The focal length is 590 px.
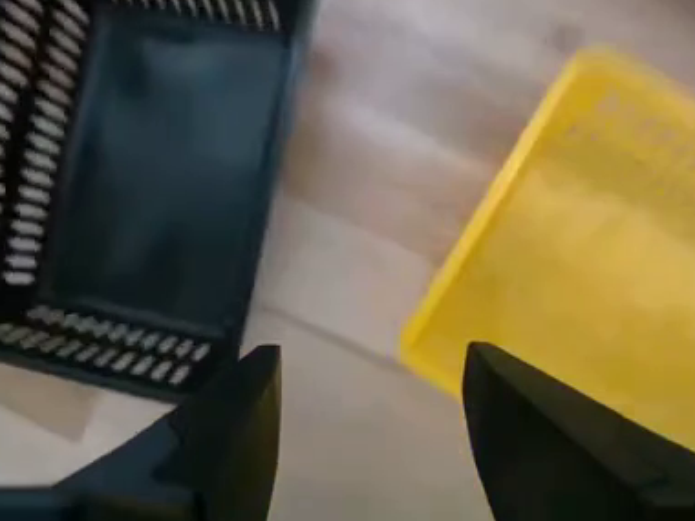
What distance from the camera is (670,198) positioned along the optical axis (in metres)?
0.24

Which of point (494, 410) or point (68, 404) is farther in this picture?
point (68, 404)

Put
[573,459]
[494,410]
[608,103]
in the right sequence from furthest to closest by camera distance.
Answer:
[608,103] > [494,410] > [573,459]

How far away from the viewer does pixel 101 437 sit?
244 mm

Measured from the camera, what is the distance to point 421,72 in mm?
239

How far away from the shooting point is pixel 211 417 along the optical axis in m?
0.07

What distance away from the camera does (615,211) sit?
9.39 inches

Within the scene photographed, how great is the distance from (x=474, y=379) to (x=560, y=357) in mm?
153

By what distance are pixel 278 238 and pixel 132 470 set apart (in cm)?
18.4

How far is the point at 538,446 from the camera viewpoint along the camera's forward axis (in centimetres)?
7.8

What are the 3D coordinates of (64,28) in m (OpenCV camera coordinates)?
(-0.113, -0.093, 0.231)

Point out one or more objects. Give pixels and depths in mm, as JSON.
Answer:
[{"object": "black basket", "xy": [132, 194], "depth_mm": 242}, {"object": "yellow basket", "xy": [661, 293], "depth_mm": 239}]

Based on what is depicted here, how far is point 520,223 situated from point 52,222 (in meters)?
0.19

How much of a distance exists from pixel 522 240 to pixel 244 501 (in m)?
0.19

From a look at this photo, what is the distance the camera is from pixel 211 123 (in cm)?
24.1

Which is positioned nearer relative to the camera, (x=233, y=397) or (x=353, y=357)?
(x=233, y=397)

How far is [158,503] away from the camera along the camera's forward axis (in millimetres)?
48

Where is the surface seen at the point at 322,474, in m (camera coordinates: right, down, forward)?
(-0.010, 0.088, 0.243)
